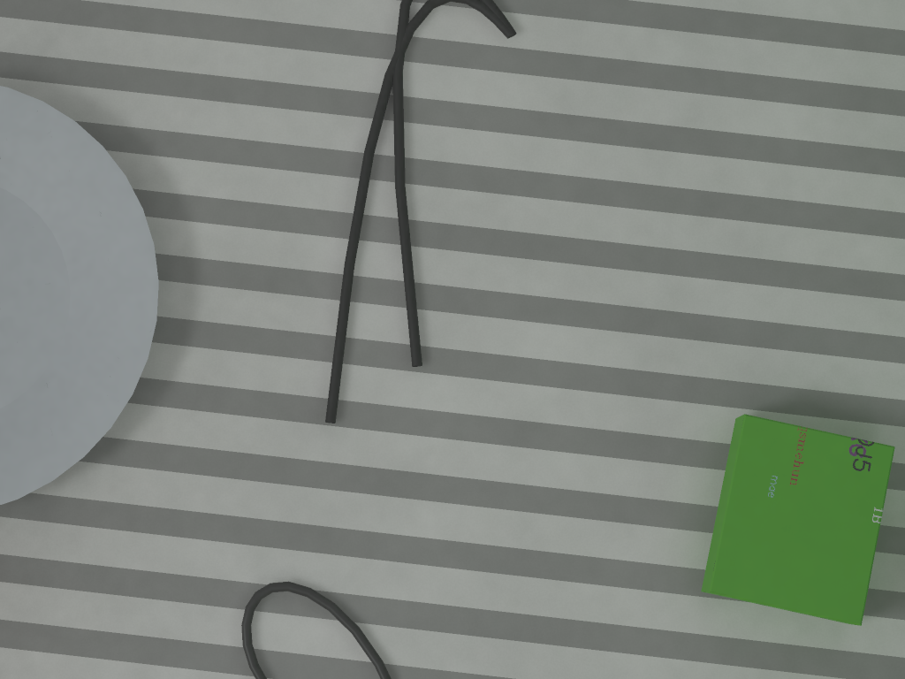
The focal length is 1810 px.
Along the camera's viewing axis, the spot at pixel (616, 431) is 87 cm out.
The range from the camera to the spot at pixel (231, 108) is 89 cm.
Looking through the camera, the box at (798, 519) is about 84 cm away.
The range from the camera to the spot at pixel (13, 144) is 88 cm.
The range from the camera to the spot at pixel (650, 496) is 87 cm.
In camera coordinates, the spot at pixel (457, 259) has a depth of 88 cm.
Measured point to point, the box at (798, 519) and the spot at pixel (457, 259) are 21 cm apart.
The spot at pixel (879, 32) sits 90 cm from the camera.
